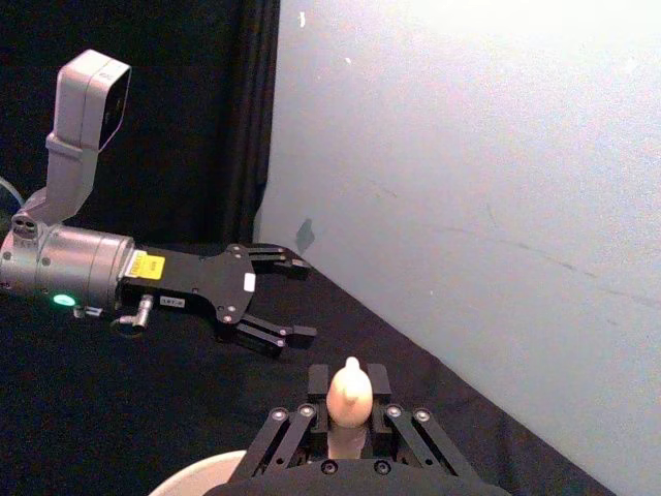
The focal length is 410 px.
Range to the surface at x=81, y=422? 32.7 cm
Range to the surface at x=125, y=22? 75.9 cm
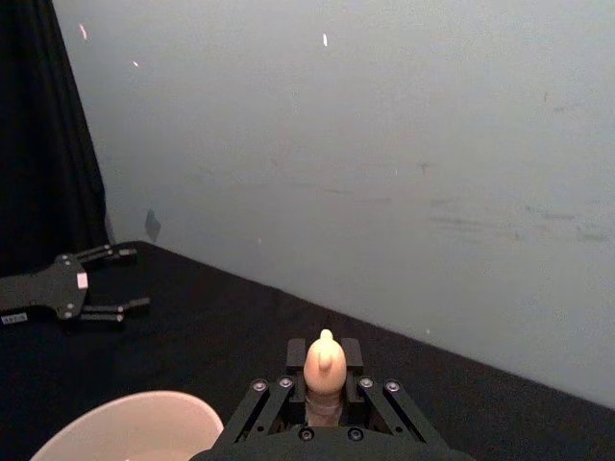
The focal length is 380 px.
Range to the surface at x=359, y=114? 44.3 cm
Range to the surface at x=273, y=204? 57.5 cm
